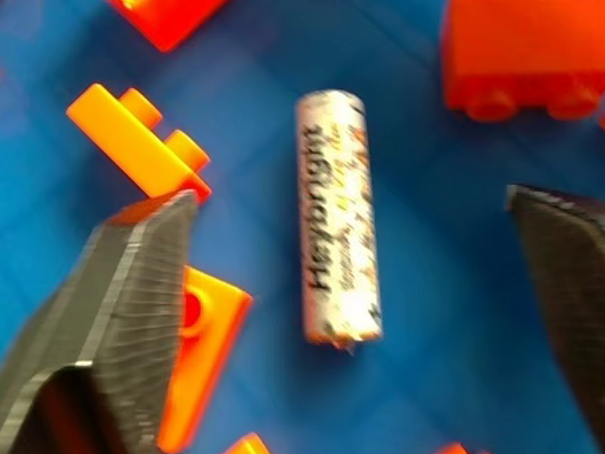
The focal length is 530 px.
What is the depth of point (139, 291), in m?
0.071
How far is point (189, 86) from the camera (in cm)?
12.6
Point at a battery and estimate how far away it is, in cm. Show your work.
Position in the image: (336, 233)
Edges: (333, 90), (343, 348)
Apparent size = √((343 - 333)² + (348 - 90)²) = 258 px
Physical size ≈ 5.1 cm
Distance from the camera = focal length × physical size / apparent size = 530 × 5.1 / 258 = 10.5 cm
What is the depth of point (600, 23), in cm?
10.1
